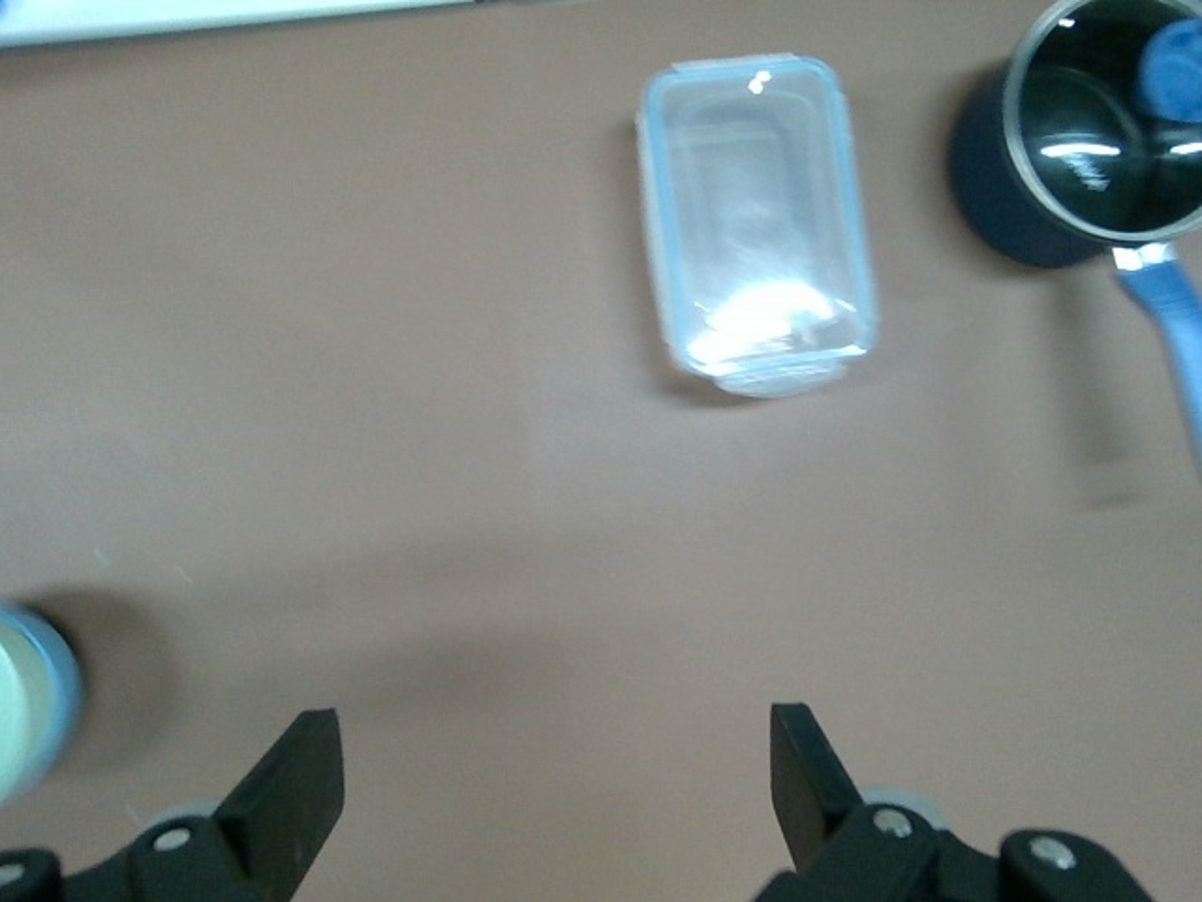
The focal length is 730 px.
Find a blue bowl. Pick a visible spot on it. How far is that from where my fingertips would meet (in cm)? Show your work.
Where the fingertips would meet: at (557, 718), depth ≈ 16.4 cm
Blue bowl: at (72, 681), depth ≈ 50.1 cm
Ahead = object depth - fingertip depth = 50.1 - 16.4 = 33.7 cm
Right of the fingertips ≈ -36.1 cm
Down from the fingertips ≈ 9.8 cm
Distance = sqrt(ahead^2 + right^2 + down^2) = sqrt(33.7^2 + (-36.1)^2 + 9.8^2) = 50.3 cm
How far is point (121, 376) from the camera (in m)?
0.515
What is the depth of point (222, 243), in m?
0.518
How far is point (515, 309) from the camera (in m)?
0.526
